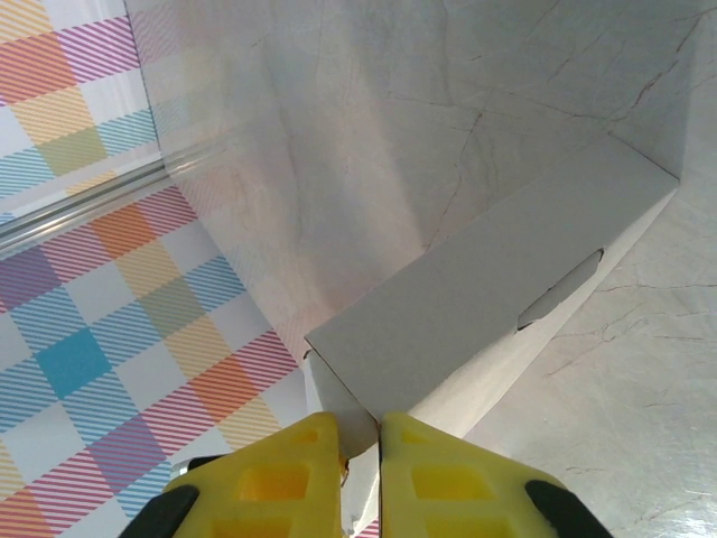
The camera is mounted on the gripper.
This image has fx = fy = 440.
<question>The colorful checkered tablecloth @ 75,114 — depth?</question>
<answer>Roughly 25.1 in.</answer>
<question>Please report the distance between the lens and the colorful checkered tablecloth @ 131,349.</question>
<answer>The colorful checkered tablecloth @ 131,349 sits about 29.5 in away.</answer>
